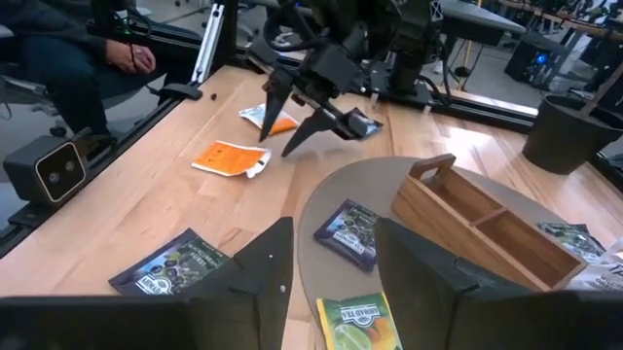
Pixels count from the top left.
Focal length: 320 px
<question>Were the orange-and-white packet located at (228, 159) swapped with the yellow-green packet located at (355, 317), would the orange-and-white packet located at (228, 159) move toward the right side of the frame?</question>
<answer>Yes</answer>
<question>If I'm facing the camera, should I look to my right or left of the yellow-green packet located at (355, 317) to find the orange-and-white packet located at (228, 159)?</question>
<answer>Right</answer>
